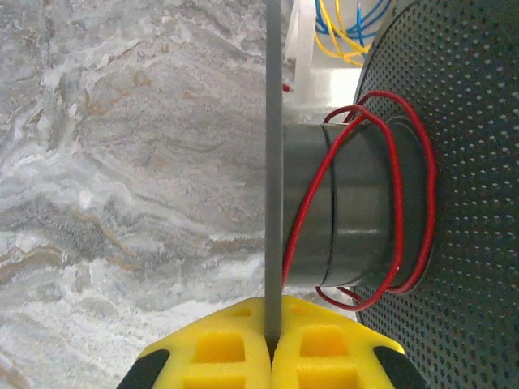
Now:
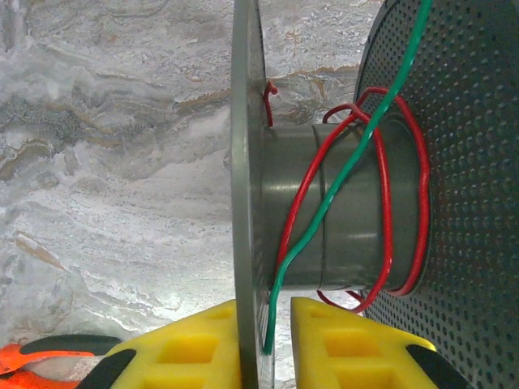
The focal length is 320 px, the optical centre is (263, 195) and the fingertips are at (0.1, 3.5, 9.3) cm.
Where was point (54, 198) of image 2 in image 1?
[51, 314]
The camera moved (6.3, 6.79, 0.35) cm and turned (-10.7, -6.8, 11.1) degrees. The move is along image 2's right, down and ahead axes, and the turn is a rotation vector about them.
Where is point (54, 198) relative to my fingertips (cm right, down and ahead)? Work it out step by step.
Same point in image 1: (51, 314)
Lens distortion: small
With the camera's turn undone = (51, 314) rotated by (10.7, 6.8, -11.1) degrees = (129, 275)
Shift in y = 275 − 198 = 77 px
Pixels from centre = 275 − 195 = 80 px
Depth = (focal length × move down − pixels from centre × move ahead) / shift = (320 × 6.79 − 80 × 0.35) / 77 = (2172.8 − 28) / 77 = 2144.8 / 77 = 27.9 cm
Right of the camera ≈ -18.5 cm
Down from the camera ≈ 0.3 cm
From the fingertips = (right, down, depth) − fingertips = (-18.5, 0.3, 27.9) − (0.1, 3.5, 9.3) = (-18.6, -3.2, 18.6) cm
Between the fingers? no
